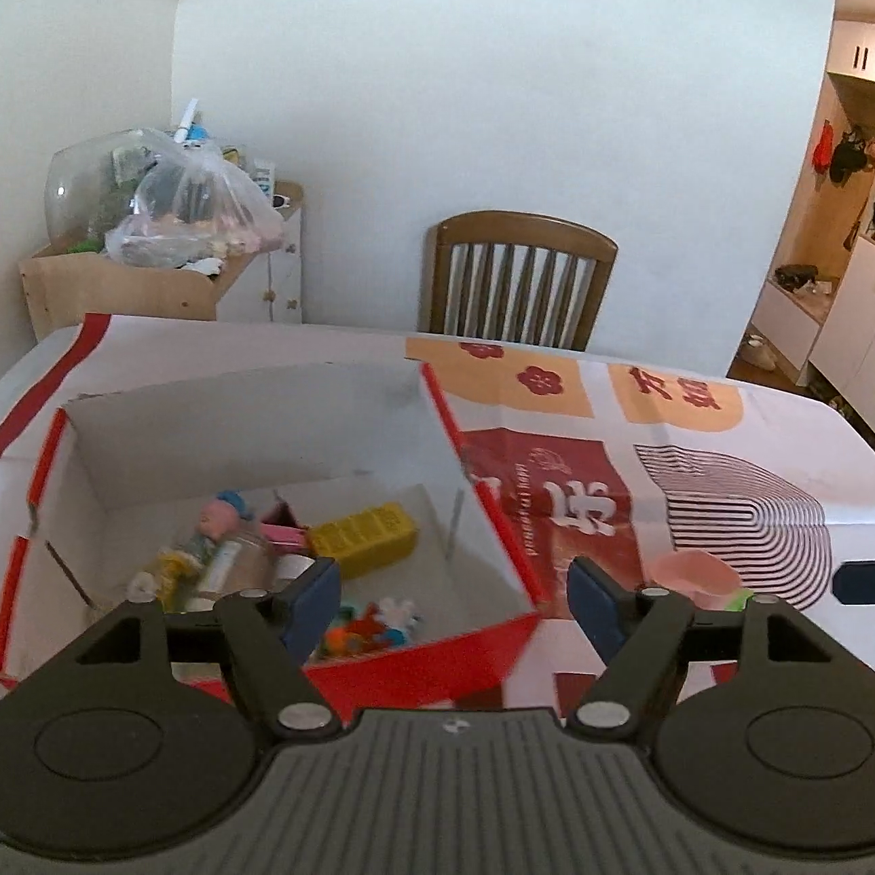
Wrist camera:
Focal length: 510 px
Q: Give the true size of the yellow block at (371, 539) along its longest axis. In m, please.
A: Maybe 0.068 metres.
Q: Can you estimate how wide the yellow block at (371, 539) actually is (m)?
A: 0.040 metres, roughly.
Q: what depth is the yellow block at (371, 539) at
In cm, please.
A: I'd say 33.3 centimetres.
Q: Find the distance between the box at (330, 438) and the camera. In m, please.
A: It's roughly 0.382 metres from the lens.
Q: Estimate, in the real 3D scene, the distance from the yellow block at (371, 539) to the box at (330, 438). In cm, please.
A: Somewhere around 9.3 centimetres.
